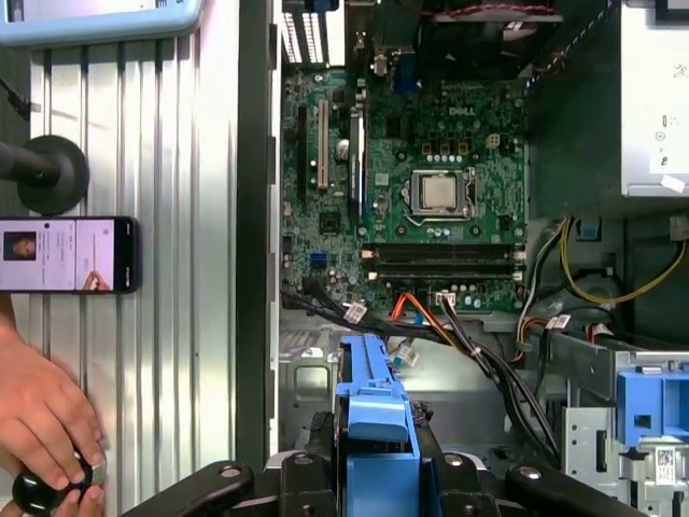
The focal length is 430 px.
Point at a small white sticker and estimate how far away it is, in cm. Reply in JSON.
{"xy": [665, 476], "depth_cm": 27.8}
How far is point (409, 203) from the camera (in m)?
0.425
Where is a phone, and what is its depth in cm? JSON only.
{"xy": [84, 255], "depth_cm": 43.3}
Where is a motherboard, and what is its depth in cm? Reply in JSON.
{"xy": [405, 198], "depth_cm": 42.4}
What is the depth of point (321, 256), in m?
0.420
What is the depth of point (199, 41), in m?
0.448
